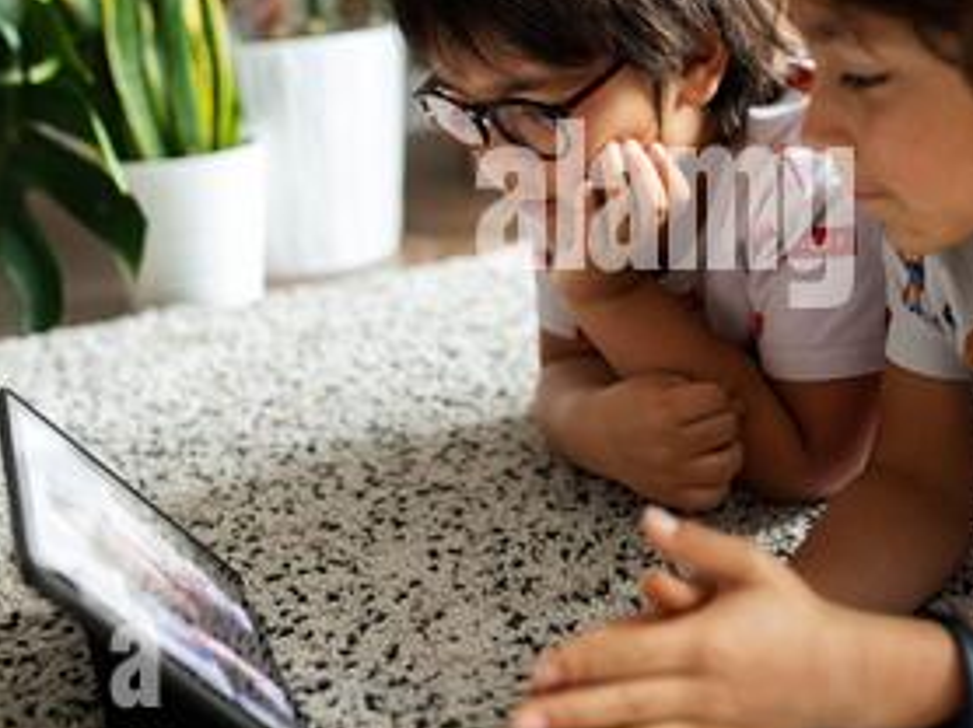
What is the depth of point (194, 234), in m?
1.536
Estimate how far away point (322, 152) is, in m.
1.710
